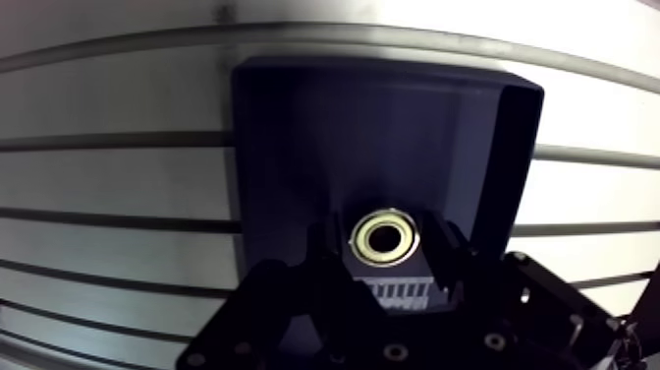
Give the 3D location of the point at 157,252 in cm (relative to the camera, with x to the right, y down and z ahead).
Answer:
(-9.4, 3.8, 20.8)

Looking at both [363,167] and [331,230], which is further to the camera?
[363,167]

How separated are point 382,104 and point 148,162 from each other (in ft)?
0.392

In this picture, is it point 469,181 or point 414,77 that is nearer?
point 414,77

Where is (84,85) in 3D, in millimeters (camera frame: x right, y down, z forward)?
(-118, -53, 161)

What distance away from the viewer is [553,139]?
0.170m

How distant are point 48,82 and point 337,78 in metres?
0.153

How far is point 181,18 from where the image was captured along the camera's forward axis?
0.148 m

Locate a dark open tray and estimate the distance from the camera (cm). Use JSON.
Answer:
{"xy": [510, 148], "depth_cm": 15.7}

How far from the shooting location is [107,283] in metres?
0.226

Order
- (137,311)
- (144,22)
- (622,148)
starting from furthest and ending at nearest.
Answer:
(137,311) → (622,148) → (144,22)

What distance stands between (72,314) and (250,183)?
20.1 centimetres

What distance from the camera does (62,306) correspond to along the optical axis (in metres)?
0.238

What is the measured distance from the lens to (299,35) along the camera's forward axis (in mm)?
155

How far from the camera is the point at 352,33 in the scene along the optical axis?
154 millimetres

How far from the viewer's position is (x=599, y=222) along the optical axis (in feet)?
0.639

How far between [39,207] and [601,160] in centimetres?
35.3

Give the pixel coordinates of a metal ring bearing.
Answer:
(361,240)

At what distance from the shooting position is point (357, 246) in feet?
0.594
